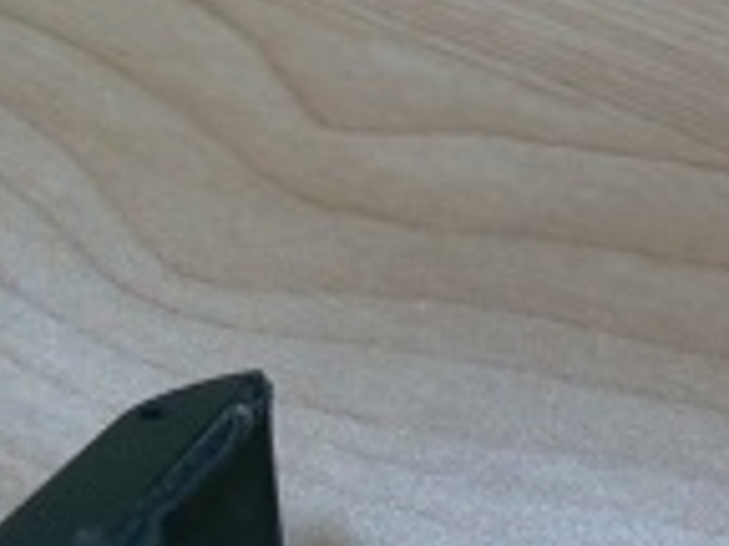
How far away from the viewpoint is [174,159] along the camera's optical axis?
14.0 cm

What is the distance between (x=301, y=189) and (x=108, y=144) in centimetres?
2.5

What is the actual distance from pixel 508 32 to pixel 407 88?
0.01 metres

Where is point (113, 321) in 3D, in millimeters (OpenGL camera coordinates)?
(-26, -6, -129)

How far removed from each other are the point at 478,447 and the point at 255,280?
33mm

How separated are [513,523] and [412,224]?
0.125 ft

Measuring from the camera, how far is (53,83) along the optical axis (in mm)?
150

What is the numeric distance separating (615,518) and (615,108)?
2.06 inches

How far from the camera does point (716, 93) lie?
5.15 inches

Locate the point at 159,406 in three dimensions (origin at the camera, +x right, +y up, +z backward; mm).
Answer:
(-15, -10, -89)

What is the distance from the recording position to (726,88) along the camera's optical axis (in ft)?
0.43

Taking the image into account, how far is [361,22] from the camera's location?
0.15m

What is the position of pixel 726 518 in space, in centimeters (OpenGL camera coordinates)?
(3.5, -2.4, -10.2)

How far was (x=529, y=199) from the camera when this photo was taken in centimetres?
12.7

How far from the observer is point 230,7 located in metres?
0.15

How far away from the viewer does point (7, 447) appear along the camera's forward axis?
0.12 metres

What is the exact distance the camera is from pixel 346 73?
14.3 cm
